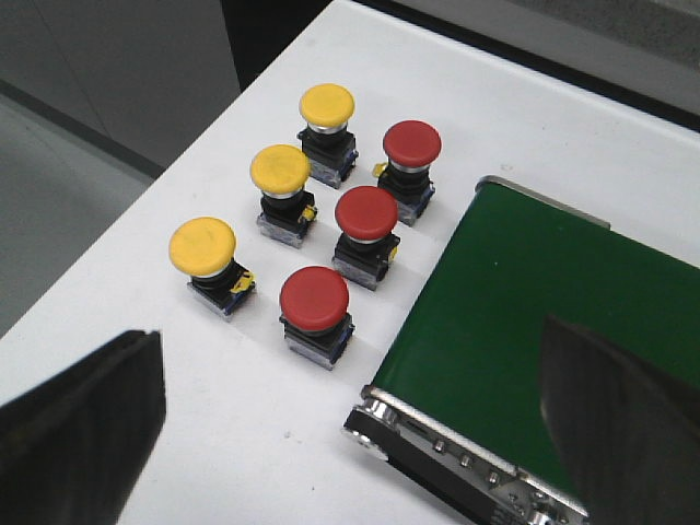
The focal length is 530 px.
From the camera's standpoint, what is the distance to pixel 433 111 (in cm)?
46.2

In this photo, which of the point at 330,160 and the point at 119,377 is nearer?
the point at 119,377

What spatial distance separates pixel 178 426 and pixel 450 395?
169 mm

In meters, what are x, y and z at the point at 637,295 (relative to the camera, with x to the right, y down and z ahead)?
(0.158, 0.032, 0.298)

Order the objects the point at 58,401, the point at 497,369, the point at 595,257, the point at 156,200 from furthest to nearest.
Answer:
the point at 156,200
the point at 595,257
the point at 497,369
the point at 58,401

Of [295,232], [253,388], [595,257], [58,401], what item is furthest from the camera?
[295,232]

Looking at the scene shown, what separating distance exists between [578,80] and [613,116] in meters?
0.05

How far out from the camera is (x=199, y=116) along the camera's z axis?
937mm

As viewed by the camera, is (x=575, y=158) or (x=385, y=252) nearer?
(x=385, y=252)

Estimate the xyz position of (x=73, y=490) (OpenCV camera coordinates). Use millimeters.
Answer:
(-36, 32, 69)

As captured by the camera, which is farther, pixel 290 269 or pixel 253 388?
pixel 290 269

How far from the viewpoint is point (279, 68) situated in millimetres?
488

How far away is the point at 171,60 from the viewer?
2.755 feet

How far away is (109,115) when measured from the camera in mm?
1165

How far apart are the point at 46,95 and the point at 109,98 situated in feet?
1.06

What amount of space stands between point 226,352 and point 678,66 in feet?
1.30

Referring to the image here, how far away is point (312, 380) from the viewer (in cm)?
34.3

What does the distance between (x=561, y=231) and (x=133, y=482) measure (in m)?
0.28

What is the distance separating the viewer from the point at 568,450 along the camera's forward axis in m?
0.09

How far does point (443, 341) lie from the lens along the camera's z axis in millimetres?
285

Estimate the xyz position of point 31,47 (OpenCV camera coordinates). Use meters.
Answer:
(-0.657, -0.392, 1.110)

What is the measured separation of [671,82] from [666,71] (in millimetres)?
12

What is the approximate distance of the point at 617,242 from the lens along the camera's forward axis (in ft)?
1.03
